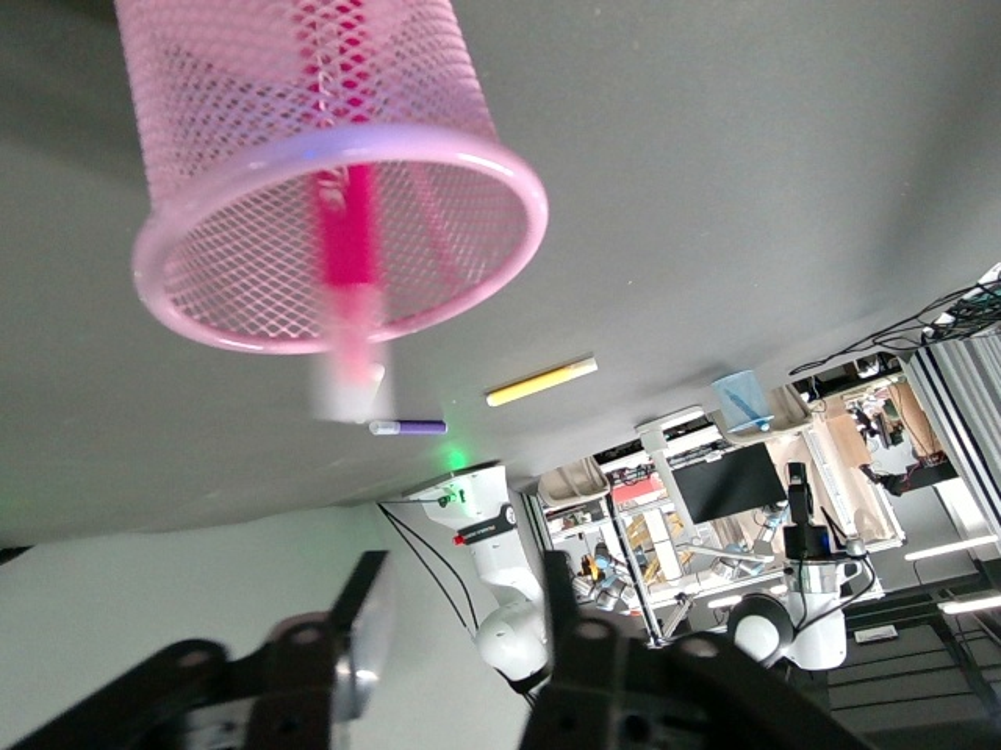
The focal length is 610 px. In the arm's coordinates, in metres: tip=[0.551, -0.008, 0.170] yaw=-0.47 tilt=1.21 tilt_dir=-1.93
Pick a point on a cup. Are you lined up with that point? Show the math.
Cup: at (219, 133)
Spot straight below the gripper: (325, 106)
Gap right in the image ~ -0.010 m
Gap up in the image ~ 0.091 m, after correcting for the viewing angle (in raw pixels, the point is below the landing spot)
Image right, in the arm's axes = (cos(yaw), sin(yaw)) = (cos(-0.47), sin(-0.47)) = (0.892, -0.453)
Image up, in the arm's axes = (-sin(yaw), cos(yaw)) = (0.453, 0.892)
Move = gap right * image right + gap up * image up = -0.010 * (0.892, -0.453) + 0.091 * (0.453, 0.892) = (0.032, 0.086) m
New position = tip + move = (0.551, -0.008) + (0.032, 0.086) = (0.583, 0.078) m
Length of the move = sqrt(0.032**2 + 0.086**2) = 0.092 m
Lined up (within 0.02 m)? 0.092 >= 0.02, so no
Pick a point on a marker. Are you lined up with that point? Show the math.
Marker: at (348, 236)
Spot straight below the gripper: (325, 106)
Gap right in the image ~ 0.003 m
Gap up in the image ~ 0.059 m, after correcting for the viewing angle (in raw pixels, the point is below the landing spot)
Image right, in the arm's axes = (cos(yaw), sin(yaw)) = (cos(-0.47), sin(-0.47)) = (0.892, -0.453)
Image up, in the arm's axes = (-sin(yaw), cos(yaw)) = (0.453, 0.892)
Move = gap right * image right + gap up * image up = 0.003 * (0.892, -0.453) + 0.059 * (0.453, 0.892) = (0.029, 0.051) m
New position = tip + move = (0.551, -0.008) + (0.029, 0.051) = (0.580, 0.043) m
Length of the move = sqrt(0.029**2 + 0.051**2) = 0.059 m
Lined up (within 0.02 m)? 0.059 >= 0.02, so no
